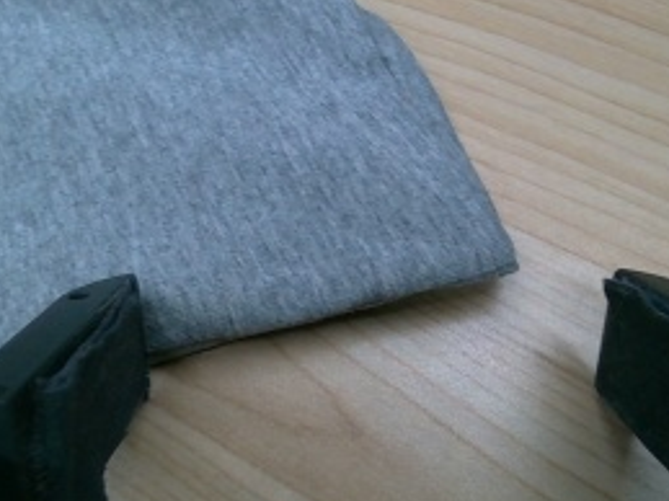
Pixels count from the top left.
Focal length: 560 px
[request] How far off is point (x=492, y=275) from point (x=507, y=422)? Report lengths in centimetres.
[reply] 3.5 centimetres
[request] How far is point (x=218, y=450) from where the picture was taken? Report lengths in centimetres.
[reply] 12.8 centimetres.
[request] How far back from the lens is point (x=236, y=437)? Report lengths in centimetres.
[reply] It's roughly 13.0 centimetres from the lens.
[request] Report the depth value at point (x=466, y=466). Report lengths in centimetres.
[reply] It's 12.7 centimetres away.
